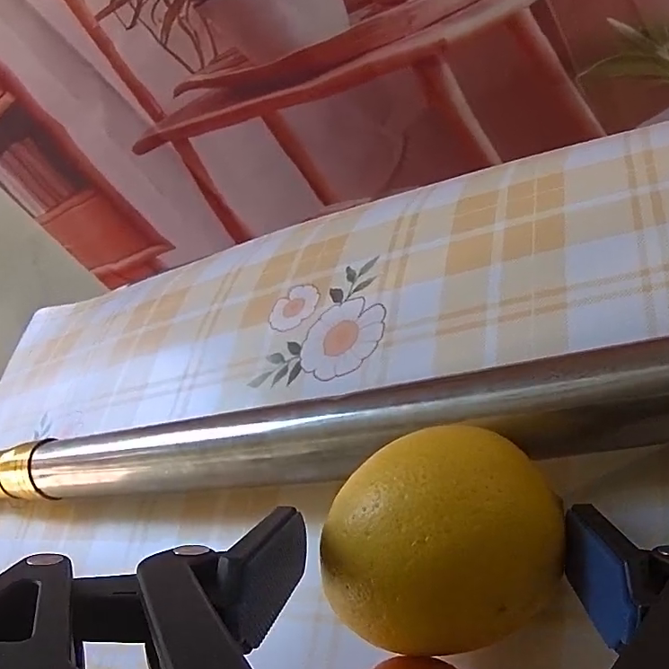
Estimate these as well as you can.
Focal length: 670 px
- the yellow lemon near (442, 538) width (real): 2.0 in
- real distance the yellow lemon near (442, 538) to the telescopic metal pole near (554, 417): 2.4 in
